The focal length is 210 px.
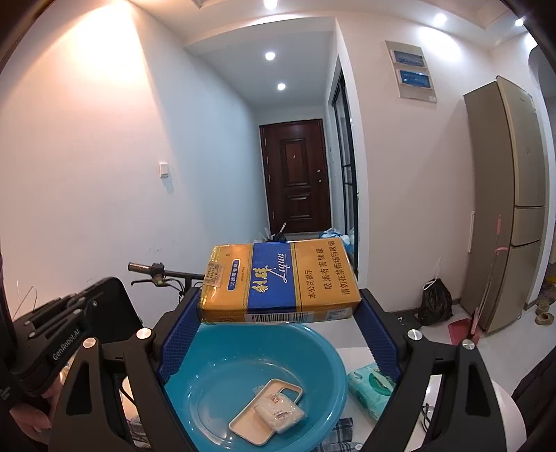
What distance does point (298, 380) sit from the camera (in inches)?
13.33

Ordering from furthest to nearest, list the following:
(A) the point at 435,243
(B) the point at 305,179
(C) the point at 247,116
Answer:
(B) the point at 305,179, (C) the point at 247,116, (A) the point at 435,243

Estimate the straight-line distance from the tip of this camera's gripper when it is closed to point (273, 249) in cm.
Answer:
2.6

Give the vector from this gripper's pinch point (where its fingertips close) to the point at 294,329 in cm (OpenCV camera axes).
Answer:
(3.3, 15.2, 25.9)

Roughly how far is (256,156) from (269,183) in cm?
66.5

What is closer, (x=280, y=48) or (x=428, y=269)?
(x=428, y=269)

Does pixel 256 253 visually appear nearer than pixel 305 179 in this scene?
Yes

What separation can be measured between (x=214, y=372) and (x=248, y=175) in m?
2.80

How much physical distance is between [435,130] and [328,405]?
1.61 metres

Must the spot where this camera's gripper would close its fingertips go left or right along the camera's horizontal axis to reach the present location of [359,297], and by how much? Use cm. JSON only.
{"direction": "right", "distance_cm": 4.0}

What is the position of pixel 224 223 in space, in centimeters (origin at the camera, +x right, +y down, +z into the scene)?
(-52.0, -8.6, 208.7)

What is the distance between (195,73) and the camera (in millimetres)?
1414

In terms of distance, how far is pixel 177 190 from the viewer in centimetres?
132.1

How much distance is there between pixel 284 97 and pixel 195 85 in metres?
1.97

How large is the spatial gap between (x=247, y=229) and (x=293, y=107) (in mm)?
2466

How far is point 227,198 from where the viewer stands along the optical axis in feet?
7.12

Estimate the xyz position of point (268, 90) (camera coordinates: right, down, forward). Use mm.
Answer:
(-130, -2060, 2628)

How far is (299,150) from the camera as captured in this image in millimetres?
3714

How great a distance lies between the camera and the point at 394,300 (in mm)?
1403

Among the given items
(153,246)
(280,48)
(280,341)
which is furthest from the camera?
(280,48)

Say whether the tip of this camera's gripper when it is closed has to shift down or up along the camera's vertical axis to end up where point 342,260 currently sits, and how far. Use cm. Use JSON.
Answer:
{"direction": "up", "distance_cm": 2.0}

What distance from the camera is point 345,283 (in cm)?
10.6

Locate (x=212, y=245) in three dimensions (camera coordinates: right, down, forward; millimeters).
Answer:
(-558, 111, 1796)

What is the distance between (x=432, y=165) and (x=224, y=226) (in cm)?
188.5

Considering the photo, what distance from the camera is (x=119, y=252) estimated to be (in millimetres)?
811

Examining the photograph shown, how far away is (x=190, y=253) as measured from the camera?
4.781 feet

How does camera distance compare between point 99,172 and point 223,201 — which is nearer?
point 99,172
